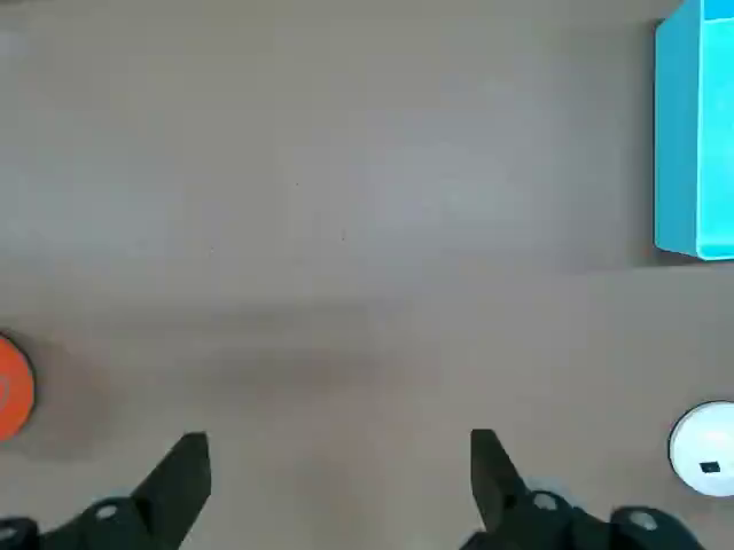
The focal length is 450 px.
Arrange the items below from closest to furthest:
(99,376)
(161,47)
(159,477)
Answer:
(159,477)
(161,47)
(99,376)

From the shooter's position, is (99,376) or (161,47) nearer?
(161,47)

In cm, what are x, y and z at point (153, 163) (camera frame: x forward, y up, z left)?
(63.4, 16.4, 30.9)

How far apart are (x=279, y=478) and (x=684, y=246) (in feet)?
2.154

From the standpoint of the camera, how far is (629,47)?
0.598 m

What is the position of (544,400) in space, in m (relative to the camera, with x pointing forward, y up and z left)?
(0.650, -0.182, -0.258)

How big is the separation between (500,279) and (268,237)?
337 millimetres

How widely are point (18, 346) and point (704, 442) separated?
3.385 feet

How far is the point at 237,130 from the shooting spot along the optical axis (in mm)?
626

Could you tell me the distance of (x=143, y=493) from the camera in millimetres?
108

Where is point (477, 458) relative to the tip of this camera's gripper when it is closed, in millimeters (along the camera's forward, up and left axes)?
(-28, 2, -40)

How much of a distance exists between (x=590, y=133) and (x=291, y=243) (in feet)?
1.458

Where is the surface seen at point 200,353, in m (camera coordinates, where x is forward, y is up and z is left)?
(0.659, -0.114, 0.250)

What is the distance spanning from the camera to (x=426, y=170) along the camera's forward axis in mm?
623

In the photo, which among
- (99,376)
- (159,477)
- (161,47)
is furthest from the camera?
(99,376)

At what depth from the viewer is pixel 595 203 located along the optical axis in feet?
2.034

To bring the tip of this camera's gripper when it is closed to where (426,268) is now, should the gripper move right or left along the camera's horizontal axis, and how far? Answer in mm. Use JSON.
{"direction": "right", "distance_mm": 91}

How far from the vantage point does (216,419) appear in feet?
2.192

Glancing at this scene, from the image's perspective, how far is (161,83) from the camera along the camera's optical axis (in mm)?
623

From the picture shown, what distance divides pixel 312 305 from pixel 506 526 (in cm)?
57.0

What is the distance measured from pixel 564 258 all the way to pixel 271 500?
0.568 metres

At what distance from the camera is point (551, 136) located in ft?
2.011

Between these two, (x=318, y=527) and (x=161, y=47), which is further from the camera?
(x=318, y=527)

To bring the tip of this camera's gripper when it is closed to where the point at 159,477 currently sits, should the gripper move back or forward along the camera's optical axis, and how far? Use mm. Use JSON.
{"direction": "back", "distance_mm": 44}

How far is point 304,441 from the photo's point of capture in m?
0.667

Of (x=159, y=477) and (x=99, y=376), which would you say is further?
(x=99, y=376)

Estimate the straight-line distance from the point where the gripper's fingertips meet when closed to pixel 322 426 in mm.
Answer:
540
